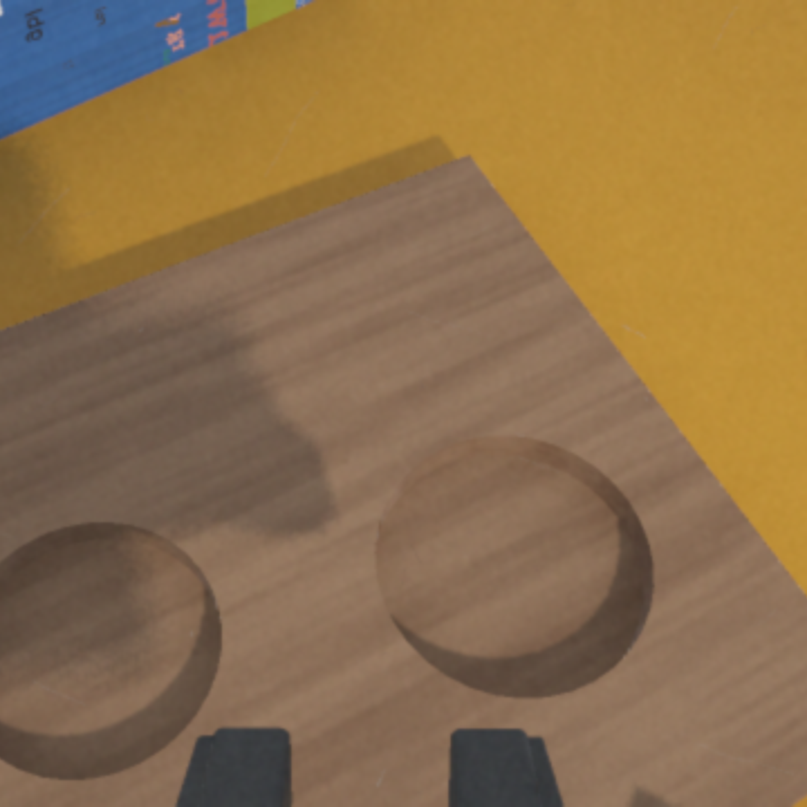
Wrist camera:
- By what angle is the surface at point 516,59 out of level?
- About 0°
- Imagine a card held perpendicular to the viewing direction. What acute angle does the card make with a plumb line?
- About 59°
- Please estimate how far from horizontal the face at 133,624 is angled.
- About 0°
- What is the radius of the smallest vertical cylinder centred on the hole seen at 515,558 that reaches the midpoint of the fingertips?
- About 55 mm
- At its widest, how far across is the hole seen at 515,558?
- About 50 mm
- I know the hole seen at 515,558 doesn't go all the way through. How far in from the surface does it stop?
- About 8 mm
